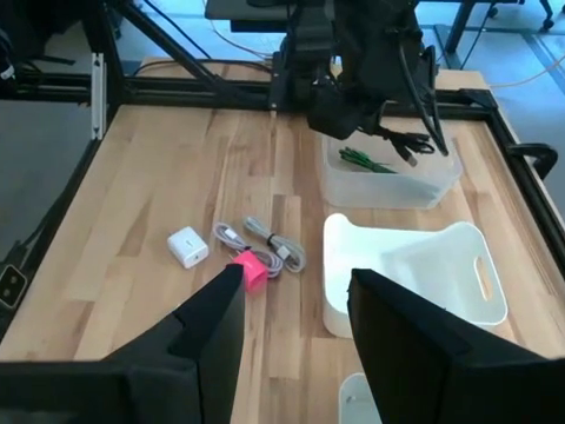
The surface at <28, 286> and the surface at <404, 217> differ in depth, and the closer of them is the surface at <28, 286>.
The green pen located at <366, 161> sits 64.8 cm from the camera.
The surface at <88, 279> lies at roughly 49.3 cm from the camera.
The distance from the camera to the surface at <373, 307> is 8.5 cm.
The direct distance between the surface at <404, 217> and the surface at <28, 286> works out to 53.8 cm.
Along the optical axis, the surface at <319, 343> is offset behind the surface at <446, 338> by 39.3 cm.
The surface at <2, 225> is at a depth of 156.3 cm.
